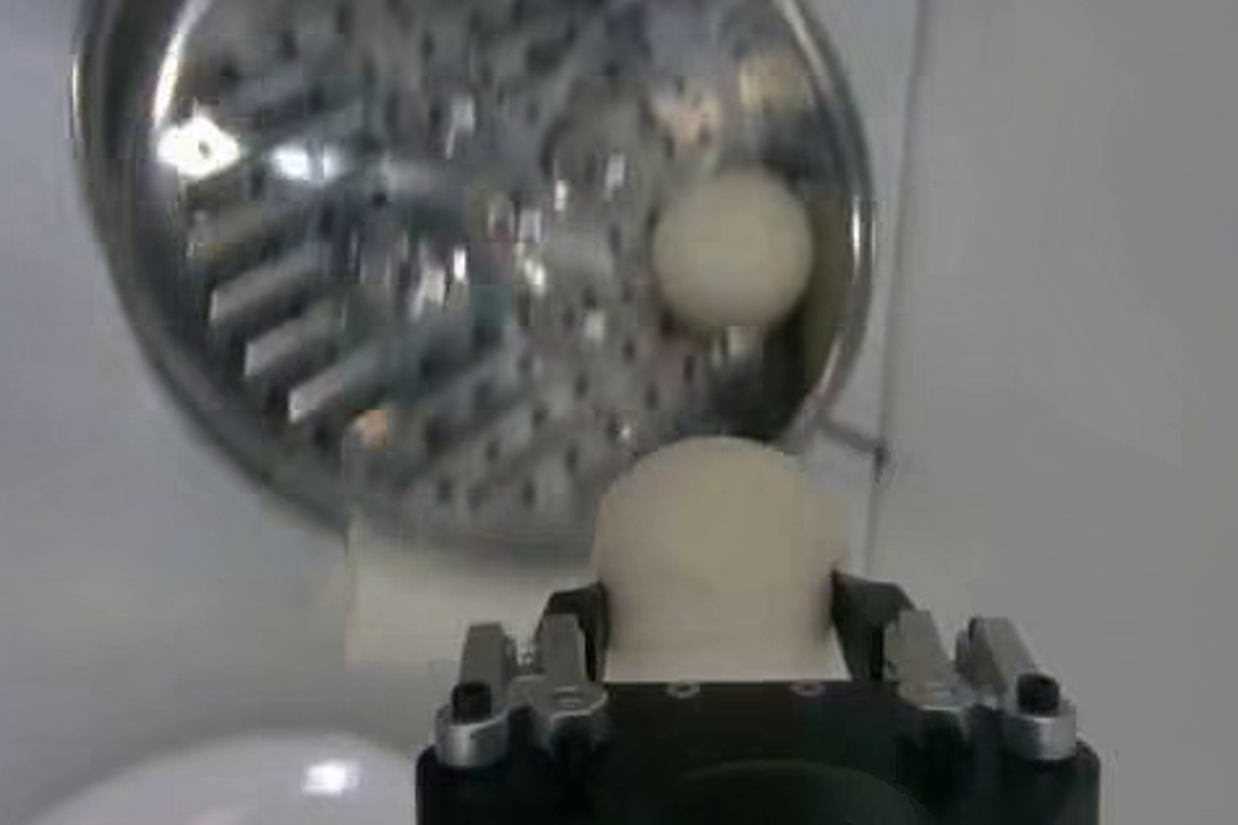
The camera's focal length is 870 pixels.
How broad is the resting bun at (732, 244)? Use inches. About 2.8 in.
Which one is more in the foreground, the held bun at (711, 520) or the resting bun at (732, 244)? The held bun.
